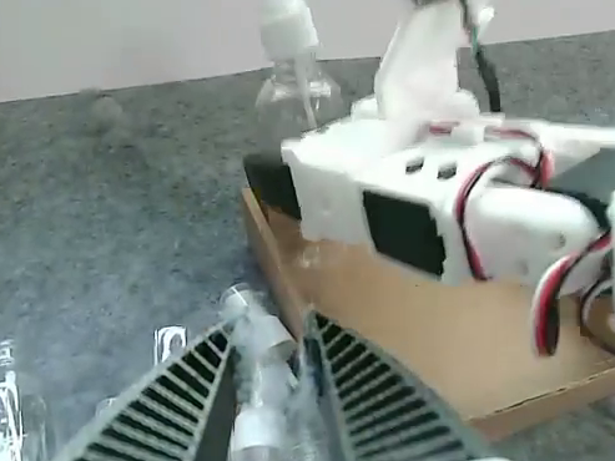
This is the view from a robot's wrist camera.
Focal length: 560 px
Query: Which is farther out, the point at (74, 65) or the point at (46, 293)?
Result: the point at (74, 65)
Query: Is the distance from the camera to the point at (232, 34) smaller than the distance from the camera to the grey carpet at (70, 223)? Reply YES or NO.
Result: NO
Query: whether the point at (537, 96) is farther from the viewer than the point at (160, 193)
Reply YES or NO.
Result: YES
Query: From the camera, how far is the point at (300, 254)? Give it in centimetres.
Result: 31.0 cm
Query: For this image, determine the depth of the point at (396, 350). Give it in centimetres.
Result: 27.0 cm
